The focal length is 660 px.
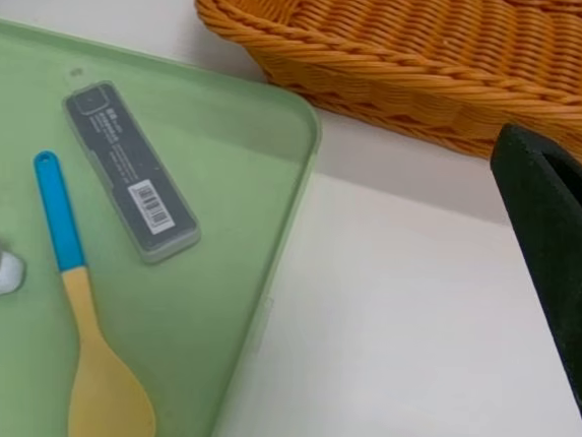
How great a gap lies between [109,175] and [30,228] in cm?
5.5

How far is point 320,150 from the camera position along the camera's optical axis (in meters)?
0.403

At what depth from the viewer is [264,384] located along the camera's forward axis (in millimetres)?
331

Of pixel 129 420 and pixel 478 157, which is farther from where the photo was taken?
pixel 478 157

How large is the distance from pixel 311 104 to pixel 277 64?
54 mm

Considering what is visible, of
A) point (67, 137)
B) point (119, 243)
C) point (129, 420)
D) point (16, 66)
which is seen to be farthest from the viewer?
point (16, 66)

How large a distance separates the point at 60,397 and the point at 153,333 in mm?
55

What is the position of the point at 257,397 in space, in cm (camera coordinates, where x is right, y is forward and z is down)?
(-1.8, 32.7, 8.7)

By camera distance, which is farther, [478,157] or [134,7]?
[134,7]

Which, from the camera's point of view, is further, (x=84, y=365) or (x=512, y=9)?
(x=512, y=9)

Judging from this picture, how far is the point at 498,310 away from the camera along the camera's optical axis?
0.359 m

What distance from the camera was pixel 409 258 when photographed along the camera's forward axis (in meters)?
0.371

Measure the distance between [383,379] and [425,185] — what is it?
0.118 meters

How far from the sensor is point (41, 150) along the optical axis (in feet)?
1.195

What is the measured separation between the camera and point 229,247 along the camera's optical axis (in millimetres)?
363

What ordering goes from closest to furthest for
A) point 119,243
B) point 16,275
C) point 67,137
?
point 16,275, point 119,243, point 67,137

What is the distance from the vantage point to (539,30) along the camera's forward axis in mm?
447

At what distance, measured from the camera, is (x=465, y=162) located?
1.331 ft

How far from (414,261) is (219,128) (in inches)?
5.42

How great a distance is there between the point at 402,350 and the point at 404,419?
0.110 feet

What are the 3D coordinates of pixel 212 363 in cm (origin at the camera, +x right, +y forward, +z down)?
(-4.0, 33.1, 7.2)

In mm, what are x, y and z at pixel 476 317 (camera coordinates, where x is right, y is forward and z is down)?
(91, 356, 49)

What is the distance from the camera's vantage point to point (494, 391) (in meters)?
0.339
